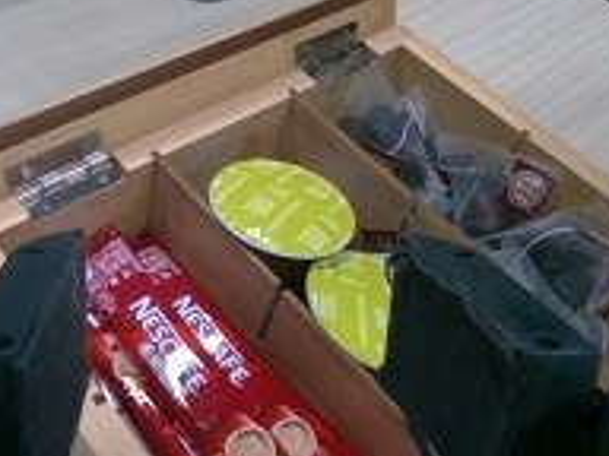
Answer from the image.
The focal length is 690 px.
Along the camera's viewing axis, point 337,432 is 231mm out.
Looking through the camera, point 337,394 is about 224mm away.
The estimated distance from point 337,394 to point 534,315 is 145mm.
